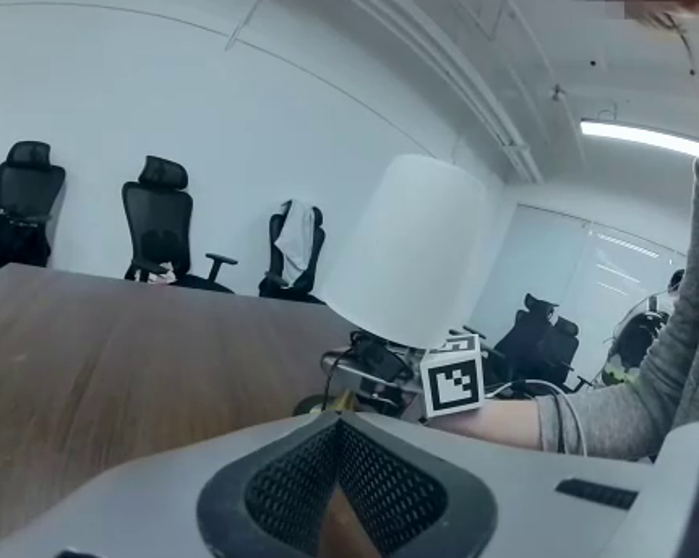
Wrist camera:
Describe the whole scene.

The view is a wide-angle shot of a room with pale walls, a long ceiling light and a brown table, with the gripper's dark textured fingers at the bottom. A white tapered object stands out in the middle, next to a cube with a black-and-white marker and a person's arm in a grey sleeve. Black office chairs stand around the room, one with a white cloth draped over it.

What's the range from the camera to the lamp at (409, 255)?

0.21 m

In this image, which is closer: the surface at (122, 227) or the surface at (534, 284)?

the surface at (122, 227)

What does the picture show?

A gripper-mounted camera looks across a brown table at a white, tapered cylindrical object, with a person's arm and several black office chairs nearby.

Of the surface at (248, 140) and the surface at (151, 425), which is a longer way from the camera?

the surface at (248, 140)

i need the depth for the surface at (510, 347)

1.80 m

